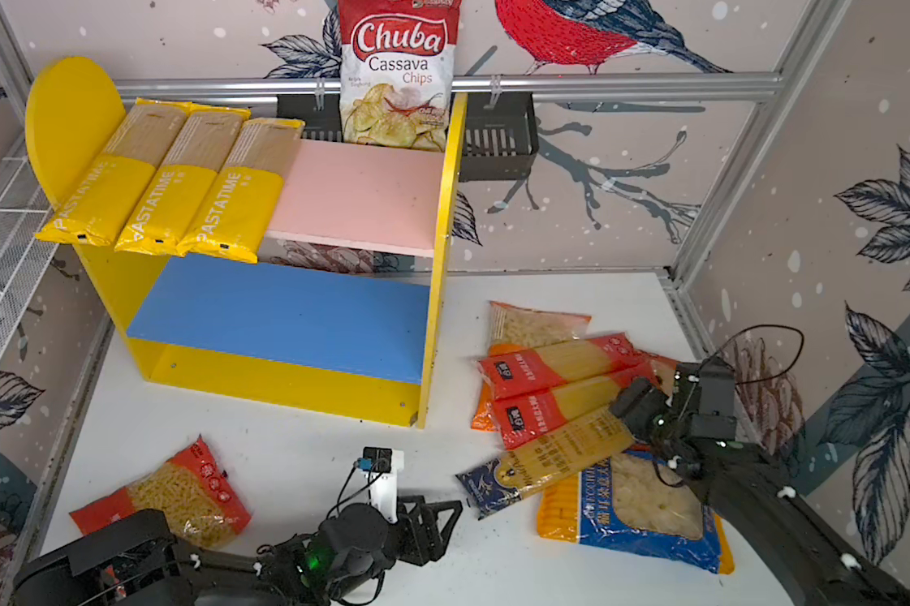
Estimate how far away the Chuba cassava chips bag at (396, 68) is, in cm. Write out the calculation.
True span: about 17.0 cm
Edges: (339, 66), (454, 71)
Span in pixels = sqrt((454 - 339)^2 + (71 - 66)^2) = 115 px
Focal length: about 590 px
Distance = focal length * true span / span in pixels = 590 * 17.0 / 115 = 87.2 cm
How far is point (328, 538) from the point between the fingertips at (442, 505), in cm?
23.6
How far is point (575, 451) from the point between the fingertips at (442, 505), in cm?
23.7
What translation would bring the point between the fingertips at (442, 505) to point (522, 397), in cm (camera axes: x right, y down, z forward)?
15.2, -12.8, 15.9
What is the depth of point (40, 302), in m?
1.021
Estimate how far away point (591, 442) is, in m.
0.904
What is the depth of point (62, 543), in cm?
88.1
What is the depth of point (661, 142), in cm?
104.7
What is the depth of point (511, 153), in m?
0.949
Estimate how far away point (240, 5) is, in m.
0.880
